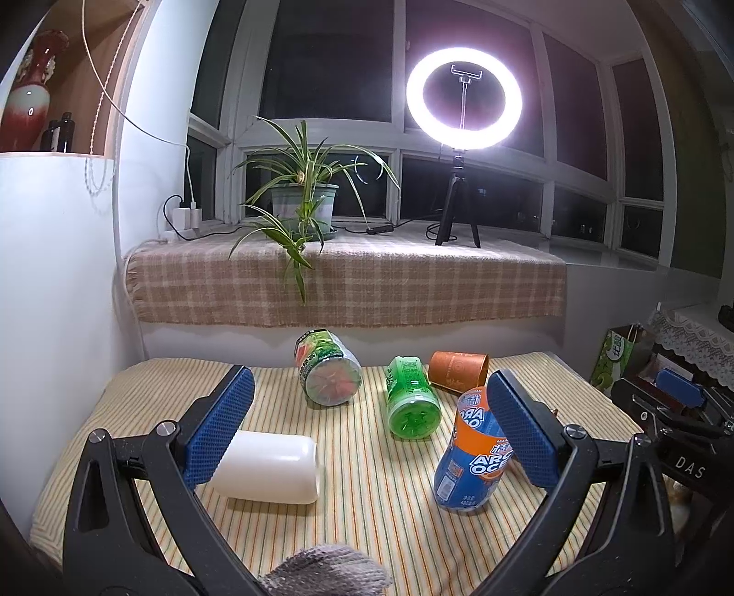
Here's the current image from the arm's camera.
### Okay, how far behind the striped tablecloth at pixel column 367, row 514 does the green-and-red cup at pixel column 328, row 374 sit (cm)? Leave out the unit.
14.1

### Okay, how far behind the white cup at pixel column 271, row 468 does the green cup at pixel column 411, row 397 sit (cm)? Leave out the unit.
10.9

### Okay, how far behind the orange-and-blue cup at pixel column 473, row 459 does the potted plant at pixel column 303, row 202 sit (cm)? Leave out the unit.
22.2

